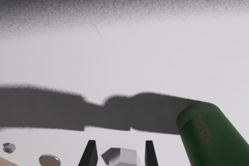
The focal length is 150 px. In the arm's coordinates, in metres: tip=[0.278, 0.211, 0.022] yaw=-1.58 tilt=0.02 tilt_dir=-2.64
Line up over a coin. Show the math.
Coin: pixel (50, 161)
Where the gripper would land: (122, 124)
Offset right in the picture ≈ -0.087 m
Offset up in the picture ≈ -0.057 m
Picture right, in the arm's axes = (cos(yaw), sin(yaw)) = (cos(-1.58), sin(-1.58)) = (-0.009, -1.000)
Picture up, in the arm's axes = (-sin(yaw), cos(yaw)) = (1.000, -0.009)
Move = offset right × picture right + offset up × picture up = -0.087 × (-0.009, -1.000) + (-0.057) × (1.000, -0.009) = (-0.056, 0.088) m
New position = tip + move = (0.278, 0.211) + (-0.056, 0.088) = (0.222, 0.299) m
Length of the move = √((-0.056)² + 0.088²) = 0.104 m
Lined up before the move (within 0.02 m)? 0.104 ≥ 0.02, so no
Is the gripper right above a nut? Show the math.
Nut: pixel (124, 160)
Where the gripper would land: (122, 124)
Offset right in the picture ≈ 0.001 m
Offset up in the picture ≈ -0.037 m
Picture right, in the arm's axes = (cos(yaw), sin(yaw)) = (cos(-1.58), sin(-1.58)) = (-0.009, -1.000)
Picture up, in the arm's axes = (-sin(yaw), cos(yaw)) = (1.000, -0.009)
Move = offset right × picture right + offset up × picture up = 0.001 × (-0.009, -1.000) + (-0.037) × (1.000, -0.009) = (-0.037, -0.001) m
New position = tip + move = (0.278, 0.211) + (-0.037, -0.001) = (0.241, 0.210) m
Length of the move = √((-0.037)² + (-0.001)²) = 0.037 m
Lined up (within 0.02 m)? 0.037 ≥ 0.02, so no
